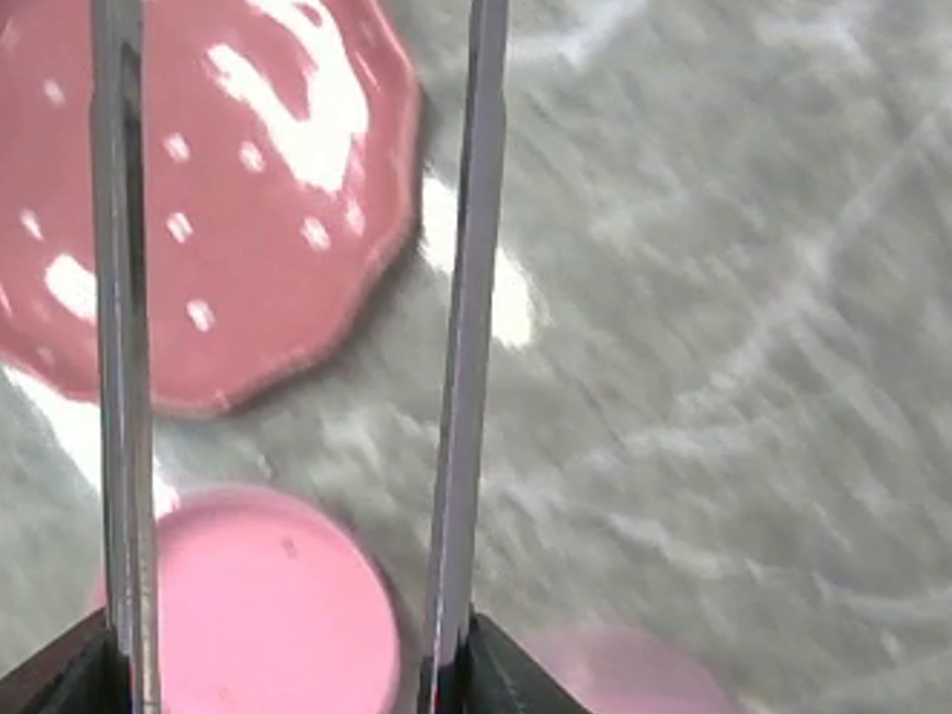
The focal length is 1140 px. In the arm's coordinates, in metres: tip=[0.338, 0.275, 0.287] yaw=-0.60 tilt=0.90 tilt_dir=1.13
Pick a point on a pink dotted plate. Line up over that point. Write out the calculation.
Pink dotted plate: pixel (174, 142)
Spot straight below the gripper: (464, 554)
Offset right in the image ≈ -0.108 m
Offset up in the image ≈ 0.154 m
Image right, in the arm's axes = (cos(yaw), sin(yaw)) = (cos(-0.60), sin(-0.60)) = (0.825, -0.565)
Image up, in the arm's axes = (-sin(yaw), cos(yaw)) = (0.565, 0.825)
Move = offset right × image right + offset up × image up = -0.108 × (0.825, -0.565) + 0.154 × (0.565, 0.825) = (-0.002, 0.188) m
Target = tip + move = (0.338, 0.275) + (-0.002, 0.188) = (0.336, 0.463) m
Distance to move = √((-0.002)² + 0.188²) = 0.188 m
Lined up before moving (within 0.02 m)? 0.188 ≥ 0.02, so no
